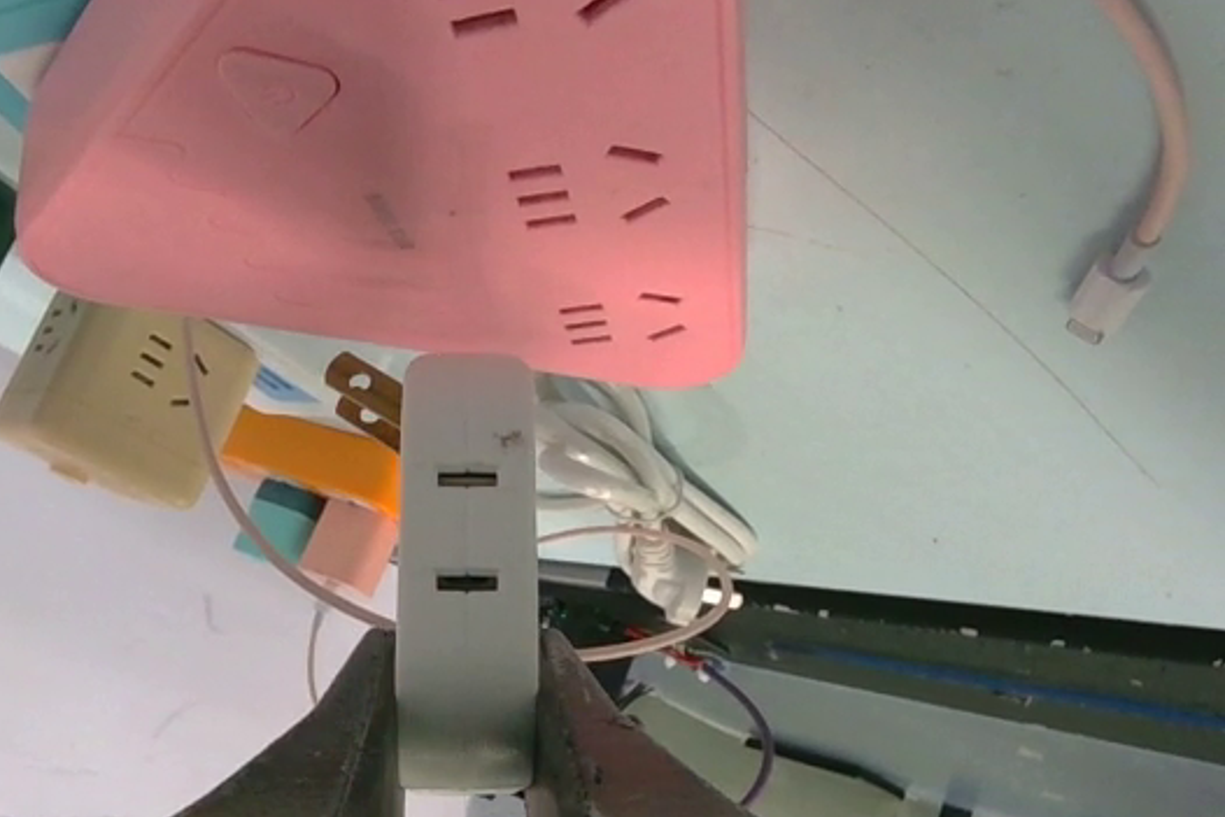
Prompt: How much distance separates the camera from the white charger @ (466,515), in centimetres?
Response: Maybe 12.3 centimetres.

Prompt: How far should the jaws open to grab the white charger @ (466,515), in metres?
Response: Around 0.017 metres across.

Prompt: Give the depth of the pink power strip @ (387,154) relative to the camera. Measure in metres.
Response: The depth is 0.128 metres.

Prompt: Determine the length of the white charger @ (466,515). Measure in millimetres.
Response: Best guess, 54 millimetres.

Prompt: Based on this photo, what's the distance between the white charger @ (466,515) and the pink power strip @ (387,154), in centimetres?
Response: About 4.8 centimetres.

